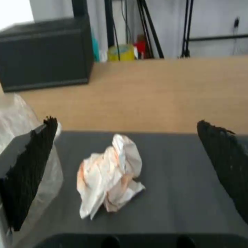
How far off is the crumpled white tissue at (109, 179) from whoever took this picture (millimetres)? Answer in a sentence.
Answer: The camera's distance to the crumpled white tissue at (109, 179) comes out to 159mm.
Depth of the dark mat at (181, 179) from the viewer (millimetres)? Answer in a sentence.
Answer: Relative to the camera, the dark mat at (181, 179) sits at a depth of 189mm.
From where the camera stands, is point (52, 51) or point (233, 19) closer? Answer in a sentence.
Answer: Of the two, point (52, 51) and point (233, 19), the one nearest the camera is point (52, 51).
Tell me the distance between point (45, 114) and the crumpled white tissue at (109, 179). (in millimetres) Answer in a sentence.
Answer: The vector from point (45, 114) to the crumpled white tissue at (109, 179) has a length of 187mm.
